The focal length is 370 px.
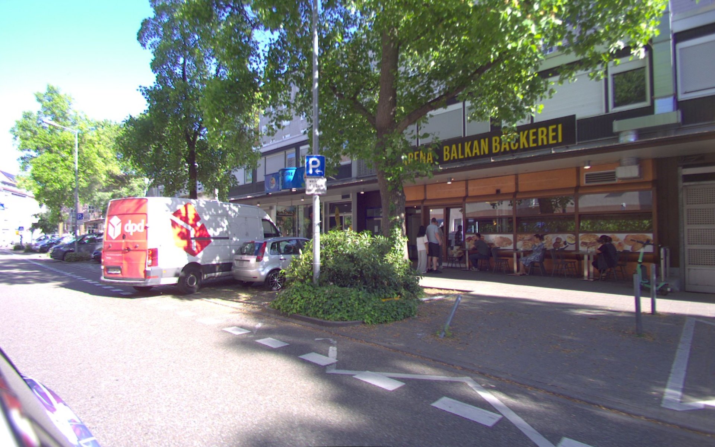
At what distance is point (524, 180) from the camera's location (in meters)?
13.0

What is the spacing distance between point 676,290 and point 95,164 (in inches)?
1547

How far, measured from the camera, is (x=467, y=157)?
1231 cm

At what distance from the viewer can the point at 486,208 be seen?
77.4 ft

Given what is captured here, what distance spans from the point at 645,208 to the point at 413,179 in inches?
353

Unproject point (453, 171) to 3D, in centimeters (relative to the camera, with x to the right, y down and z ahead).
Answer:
(346, -169, 1264)

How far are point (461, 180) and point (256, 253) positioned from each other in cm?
840

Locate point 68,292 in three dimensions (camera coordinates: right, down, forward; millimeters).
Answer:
(-8304, 1991, 10874)

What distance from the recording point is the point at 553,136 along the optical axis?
412 inches

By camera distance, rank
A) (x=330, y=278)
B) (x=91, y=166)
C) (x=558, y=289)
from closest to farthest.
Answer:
(x=330, y=278) < (x=558, y=289) < (x=91, y=166)

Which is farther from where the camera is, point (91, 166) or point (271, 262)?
point (91, 166)

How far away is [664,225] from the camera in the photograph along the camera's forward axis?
1031cm

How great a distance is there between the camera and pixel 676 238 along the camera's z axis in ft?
33.3

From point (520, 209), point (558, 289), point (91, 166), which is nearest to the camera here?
point (558, 289)

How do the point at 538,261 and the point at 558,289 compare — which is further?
the point at 538,261

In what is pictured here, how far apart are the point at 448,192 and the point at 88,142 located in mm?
32505

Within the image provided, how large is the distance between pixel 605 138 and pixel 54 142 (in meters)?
38.3

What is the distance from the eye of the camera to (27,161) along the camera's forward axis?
32214 mm

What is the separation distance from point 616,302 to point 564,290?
5.32 ft

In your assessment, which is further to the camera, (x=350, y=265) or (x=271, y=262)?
(x=271, y=262)

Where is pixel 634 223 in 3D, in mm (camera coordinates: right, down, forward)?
(9536, 39, 12549)

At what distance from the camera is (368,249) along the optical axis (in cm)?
730

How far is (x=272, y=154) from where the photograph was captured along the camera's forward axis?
24078 millimetres
